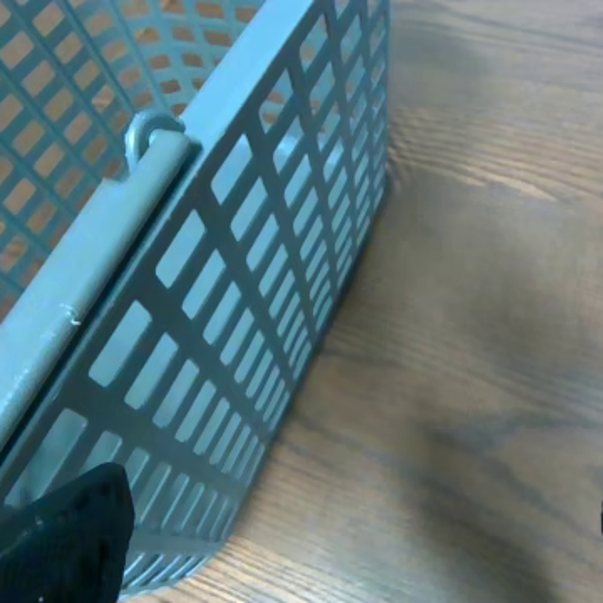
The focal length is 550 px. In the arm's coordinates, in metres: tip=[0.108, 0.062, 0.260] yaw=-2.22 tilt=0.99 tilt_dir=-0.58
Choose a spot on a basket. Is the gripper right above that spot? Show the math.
Basket: at (79, 320)
Where the gripper would land: (407, 586)
Offset right in the picture ≈ -0.061 m
Offset up in the picture ≈ 0.036 m
Picture right, in the arm's axes = (cos(yaw), sin(yaw)) = (cos(-2.22), sin(-2.22)) = (-0.605, -0.797)
Picture up, in the arm's axes = (-sin(yaw), cos(yaw)) = (0.797, -0.605)
Move = offset right × picture right + offset up × picture up = -0.061 × (-0.605, -0.797) + 0.036 × (0.797, -0.605) = (0.066, 0.027) m
Target = tip + move = (0.108, 0.062) + (0.066, 0.027) = (0.174, 0.089) m
Distance to move = √(0.066² + 0.027²) = 0.071 m
Lined up (within 0.02 m)? 0.071 ≥ 0.02, so no
